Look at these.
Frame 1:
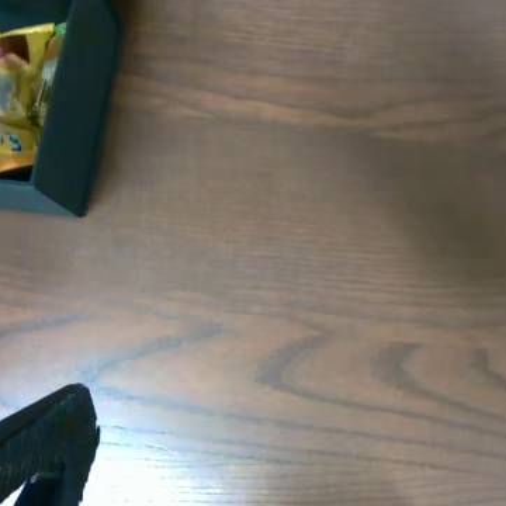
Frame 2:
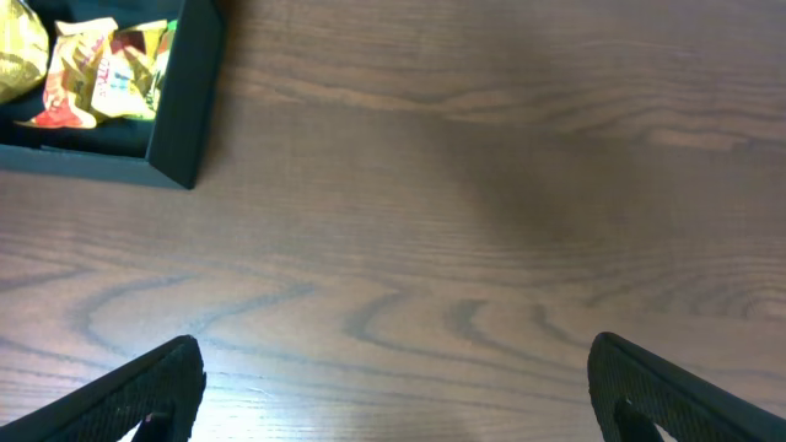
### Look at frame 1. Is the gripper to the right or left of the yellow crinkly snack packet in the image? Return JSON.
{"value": "right"}

